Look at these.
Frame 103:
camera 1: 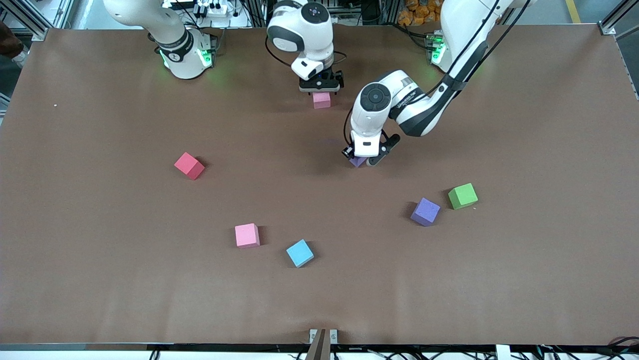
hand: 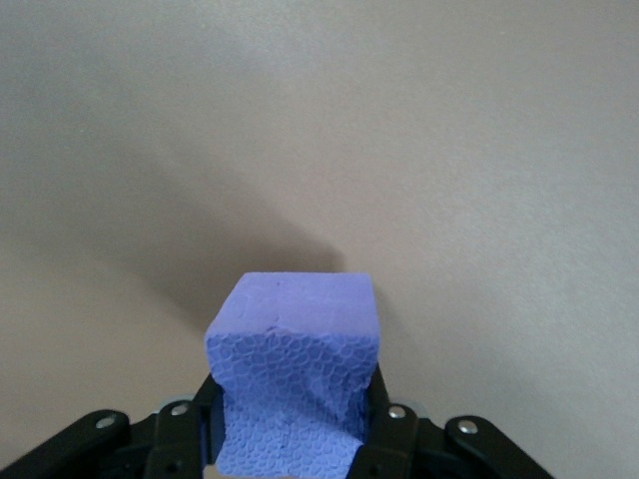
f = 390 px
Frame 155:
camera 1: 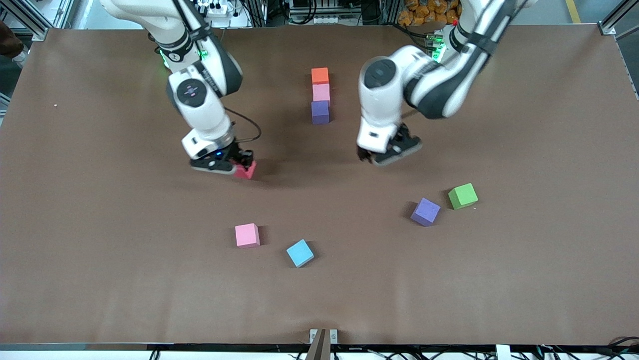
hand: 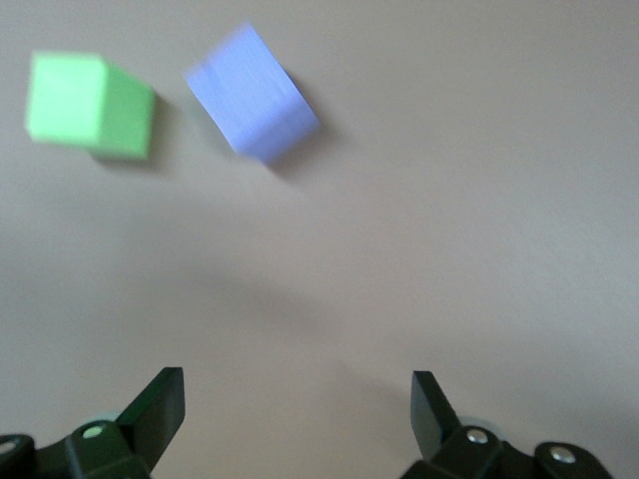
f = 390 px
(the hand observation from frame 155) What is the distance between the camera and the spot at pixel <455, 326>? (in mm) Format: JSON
{"result_mm": 301}
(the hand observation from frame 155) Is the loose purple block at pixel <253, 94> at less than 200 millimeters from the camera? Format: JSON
{"result": false}
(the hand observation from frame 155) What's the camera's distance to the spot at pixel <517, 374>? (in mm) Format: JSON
{"result_mm": 295}
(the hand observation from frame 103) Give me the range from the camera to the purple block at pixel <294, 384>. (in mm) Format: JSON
{"result_mm": 132}
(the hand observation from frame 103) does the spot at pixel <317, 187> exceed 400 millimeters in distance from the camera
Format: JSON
{"result": false}
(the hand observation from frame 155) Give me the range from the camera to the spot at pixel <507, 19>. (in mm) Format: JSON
{"result_mm": 291}
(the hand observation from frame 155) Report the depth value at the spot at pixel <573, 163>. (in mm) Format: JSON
{"result_mm": 286}
